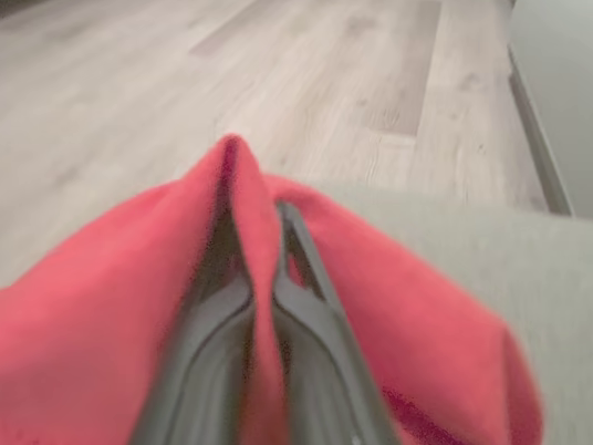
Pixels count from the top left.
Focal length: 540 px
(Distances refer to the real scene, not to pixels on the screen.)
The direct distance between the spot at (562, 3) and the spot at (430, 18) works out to 0.96 m.
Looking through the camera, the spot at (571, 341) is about 0.29 m away.
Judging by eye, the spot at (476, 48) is 1.73 m from the camera.
